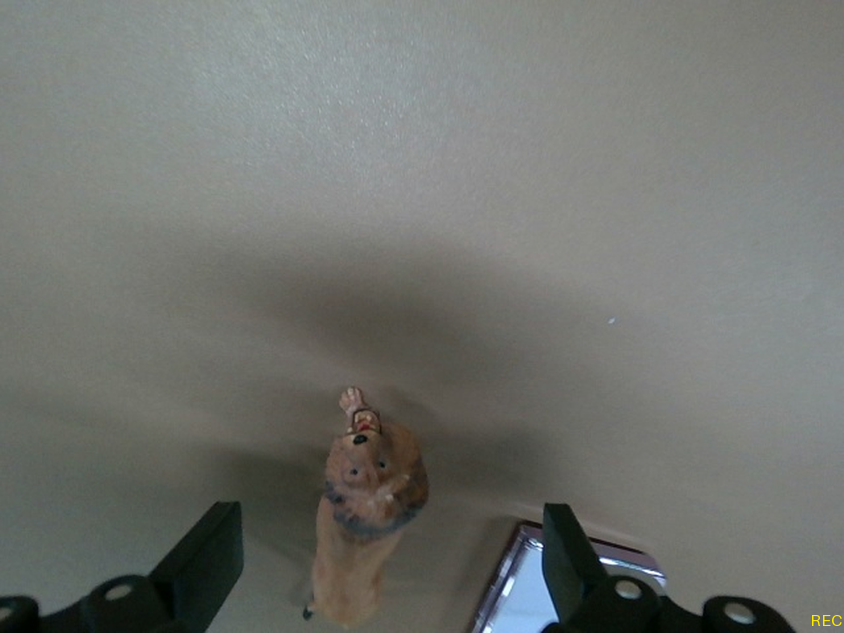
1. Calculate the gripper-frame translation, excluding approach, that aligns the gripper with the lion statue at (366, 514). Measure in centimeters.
left by 0.7 / up by 0.5
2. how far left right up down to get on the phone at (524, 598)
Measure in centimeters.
right by 5.6 / down by 7.3
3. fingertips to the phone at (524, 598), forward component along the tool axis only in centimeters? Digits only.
6.7
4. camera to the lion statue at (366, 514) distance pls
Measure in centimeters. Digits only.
15.4
